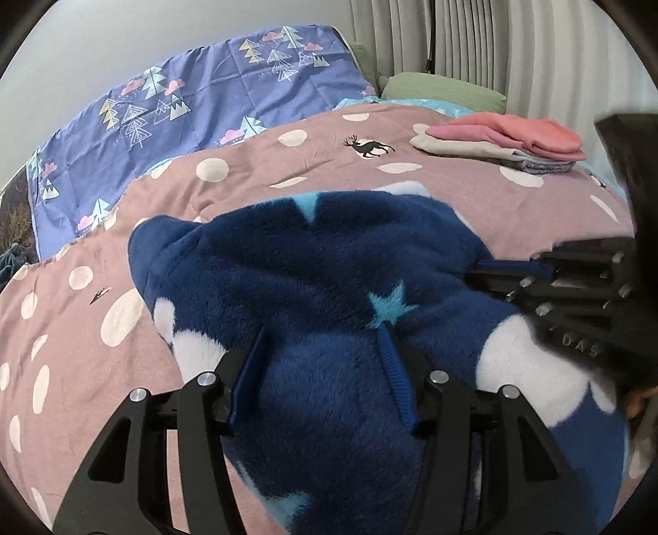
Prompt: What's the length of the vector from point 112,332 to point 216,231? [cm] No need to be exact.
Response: 20 cm

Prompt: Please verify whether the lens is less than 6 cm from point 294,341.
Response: No

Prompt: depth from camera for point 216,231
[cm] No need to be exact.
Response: 11 cm

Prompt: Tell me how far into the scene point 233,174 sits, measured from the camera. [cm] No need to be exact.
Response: 47 cm

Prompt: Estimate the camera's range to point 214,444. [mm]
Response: 49 mm

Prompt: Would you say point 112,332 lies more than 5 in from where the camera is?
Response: Yes

